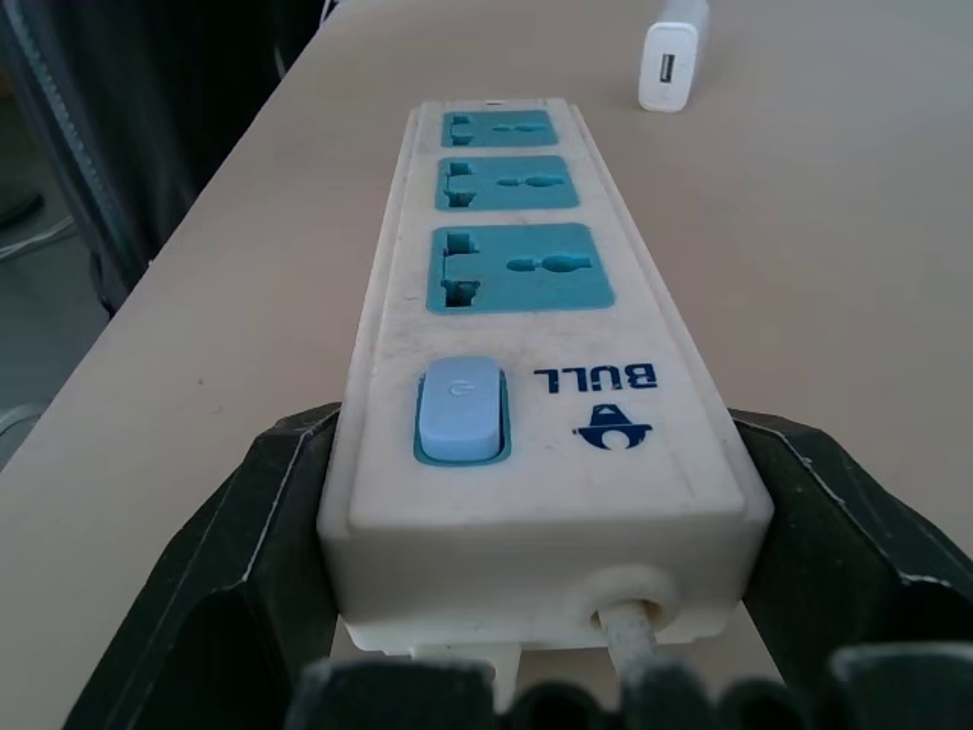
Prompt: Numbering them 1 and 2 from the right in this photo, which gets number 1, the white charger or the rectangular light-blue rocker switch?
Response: the white charger

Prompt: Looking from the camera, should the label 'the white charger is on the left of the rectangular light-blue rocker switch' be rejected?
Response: yes

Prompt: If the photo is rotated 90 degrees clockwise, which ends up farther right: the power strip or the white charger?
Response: the white charger

